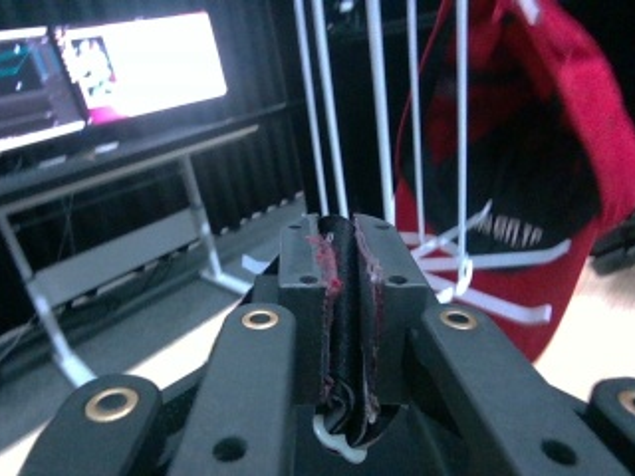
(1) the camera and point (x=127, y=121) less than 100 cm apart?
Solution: no
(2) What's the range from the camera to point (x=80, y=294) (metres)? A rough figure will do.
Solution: Around 1.66 m.
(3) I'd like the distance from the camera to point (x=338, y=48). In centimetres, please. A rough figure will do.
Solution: 158 cm.
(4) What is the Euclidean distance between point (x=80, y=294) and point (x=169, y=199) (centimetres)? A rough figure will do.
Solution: My estimate is 76 cm.
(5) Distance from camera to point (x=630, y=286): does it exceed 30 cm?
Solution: yes
